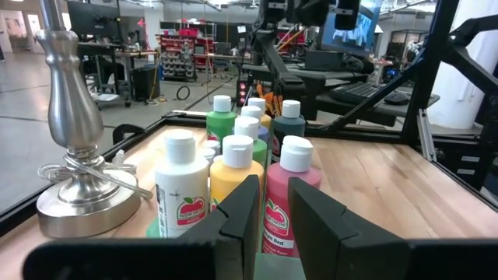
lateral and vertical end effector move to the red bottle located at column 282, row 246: right by 1.9 centimetres, then down by 11.5 centimetres
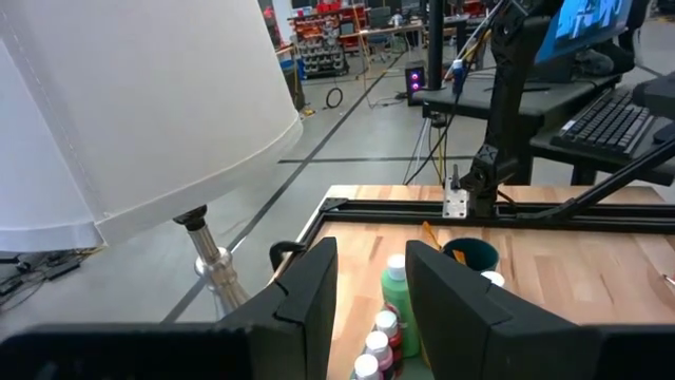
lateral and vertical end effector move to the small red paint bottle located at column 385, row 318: right by 4.7 centimetres, then down by 24.6 centimetres
